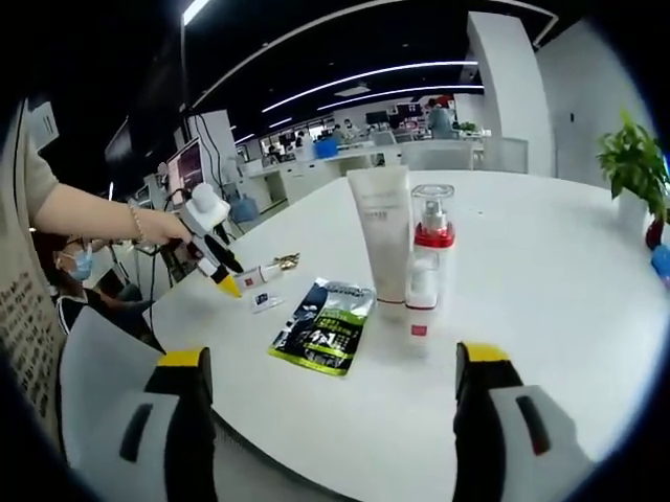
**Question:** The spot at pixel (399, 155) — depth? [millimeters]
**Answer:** Depth: 2139 millimeters.

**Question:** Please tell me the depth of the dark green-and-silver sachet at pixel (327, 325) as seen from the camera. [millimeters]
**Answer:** Close to 281 millimeters.

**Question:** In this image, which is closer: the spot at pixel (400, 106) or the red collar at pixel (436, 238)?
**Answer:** Pretty sure it's the red collar at pixel (436, 238).

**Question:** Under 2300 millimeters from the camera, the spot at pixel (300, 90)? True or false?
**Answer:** false

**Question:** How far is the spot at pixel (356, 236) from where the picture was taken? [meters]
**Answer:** That's 0.50 meters.

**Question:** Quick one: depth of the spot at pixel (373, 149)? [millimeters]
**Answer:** Estimated at 2664 millimeters.

